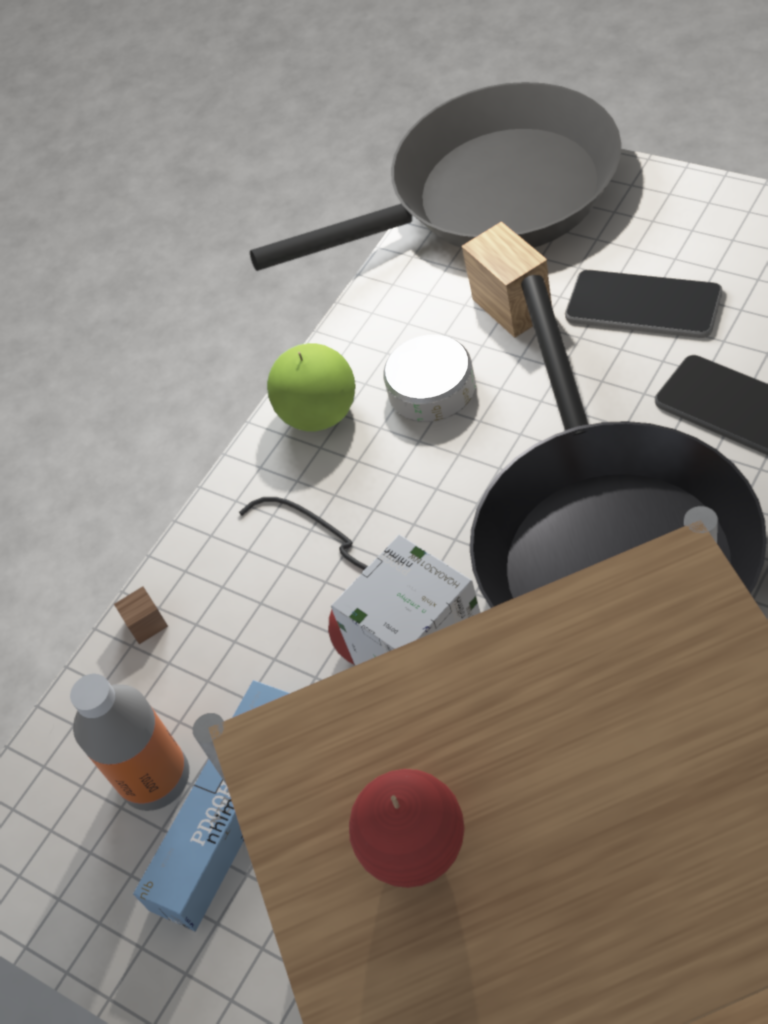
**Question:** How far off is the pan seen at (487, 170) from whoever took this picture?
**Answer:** 145.6 centimeters, roughly.

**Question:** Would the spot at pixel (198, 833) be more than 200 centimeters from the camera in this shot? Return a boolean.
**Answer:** false

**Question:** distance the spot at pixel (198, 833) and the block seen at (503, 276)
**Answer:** Roughly 57.8 centimeters in a straight line.

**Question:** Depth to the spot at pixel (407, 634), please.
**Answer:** Approximately 91.8 centimeters.

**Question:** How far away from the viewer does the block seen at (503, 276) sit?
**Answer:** 126.2 centimeters, roughly.

